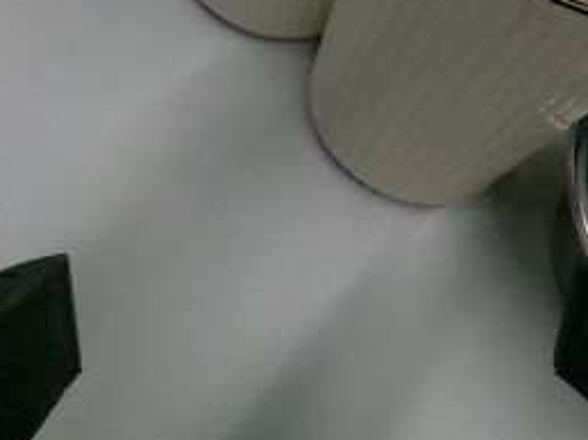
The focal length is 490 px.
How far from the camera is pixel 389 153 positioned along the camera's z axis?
0.163 m

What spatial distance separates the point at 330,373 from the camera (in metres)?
0.157

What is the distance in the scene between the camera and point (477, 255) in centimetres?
18.7

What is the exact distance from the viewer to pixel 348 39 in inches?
5.97

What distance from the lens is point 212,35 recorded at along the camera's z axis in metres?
0.203

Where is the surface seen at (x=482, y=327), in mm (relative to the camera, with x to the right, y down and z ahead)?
(66, 38, 175)

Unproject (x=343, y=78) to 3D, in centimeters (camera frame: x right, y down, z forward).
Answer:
(1.6, -4.5, 16.0)

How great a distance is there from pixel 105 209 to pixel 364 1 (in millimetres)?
103

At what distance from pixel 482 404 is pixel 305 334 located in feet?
0.209

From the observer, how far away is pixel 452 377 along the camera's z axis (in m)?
0.165

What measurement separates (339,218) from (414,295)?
0.038m

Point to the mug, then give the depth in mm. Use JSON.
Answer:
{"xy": [482, 82], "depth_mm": 126}

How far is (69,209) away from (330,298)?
92mm

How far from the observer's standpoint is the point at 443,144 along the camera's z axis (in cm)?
15.0

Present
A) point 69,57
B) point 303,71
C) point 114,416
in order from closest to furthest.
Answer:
1. point 114,416
2. point 69,57
3. point 303,71

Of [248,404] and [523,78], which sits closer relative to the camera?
[523,78]

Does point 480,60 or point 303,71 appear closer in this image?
point 480,60

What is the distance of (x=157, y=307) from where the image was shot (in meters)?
0.154
